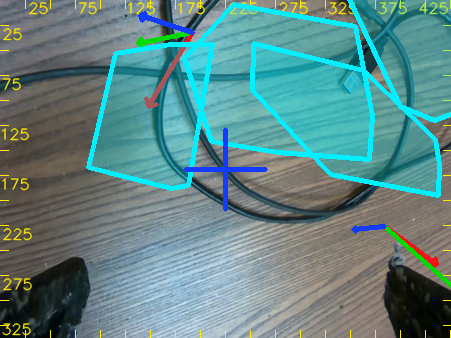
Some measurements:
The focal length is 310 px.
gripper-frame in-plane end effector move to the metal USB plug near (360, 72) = 3.4 in to the right; 1.5 in up
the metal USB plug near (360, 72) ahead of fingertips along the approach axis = 6.2 in
